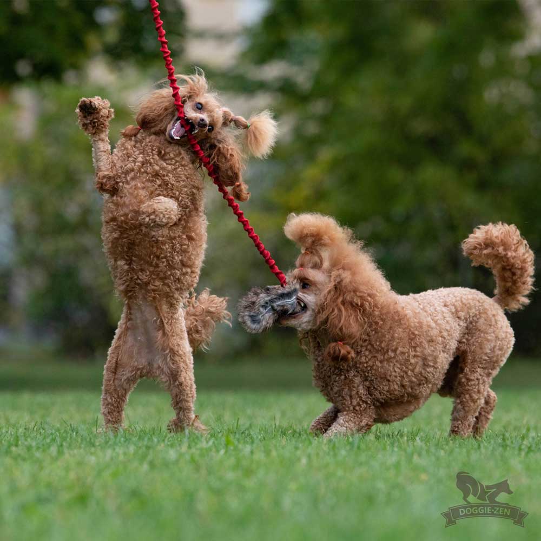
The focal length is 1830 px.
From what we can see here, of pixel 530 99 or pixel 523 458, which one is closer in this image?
pixel 523 458

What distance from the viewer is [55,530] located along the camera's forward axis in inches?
234

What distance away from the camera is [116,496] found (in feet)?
22.7

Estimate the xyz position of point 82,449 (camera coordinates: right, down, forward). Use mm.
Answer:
(-932, 886, 9070)

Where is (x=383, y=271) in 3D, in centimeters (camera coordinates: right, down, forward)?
(72, 1, 1159)

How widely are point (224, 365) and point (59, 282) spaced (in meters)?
4.15

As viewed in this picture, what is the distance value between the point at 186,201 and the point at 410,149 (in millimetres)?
22558

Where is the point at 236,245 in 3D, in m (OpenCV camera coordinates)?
(-0.77, -0.56, 41.03)

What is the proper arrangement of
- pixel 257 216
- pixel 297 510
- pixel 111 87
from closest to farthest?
pixel 297 510 → pixel 257 216 → pixel 111 87

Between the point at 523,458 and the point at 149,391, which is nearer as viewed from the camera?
the point at 523,458

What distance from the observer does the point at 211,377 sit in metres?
32.2

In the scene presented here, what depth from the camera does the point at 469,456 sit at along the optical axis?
9008 millimetres

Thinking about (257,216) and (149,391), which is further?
(257,216)

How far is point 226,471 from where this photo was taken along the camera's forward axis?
793 cm

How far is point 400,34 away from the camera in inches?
1283

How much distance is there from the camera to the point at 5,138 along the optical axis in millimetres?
42562

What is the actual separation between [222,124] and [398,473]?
3325mm

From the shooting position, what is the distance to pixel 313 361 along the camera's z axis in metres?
11.0

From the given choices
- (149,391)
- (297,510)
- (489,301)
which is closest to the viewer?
(297,510)

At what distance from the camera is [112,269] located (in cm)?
1070

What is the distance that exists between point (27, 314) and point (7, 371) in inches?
306

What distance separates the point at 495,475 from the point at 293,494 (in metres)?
1.33

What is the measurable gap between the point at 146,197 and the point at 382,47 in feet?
75.3
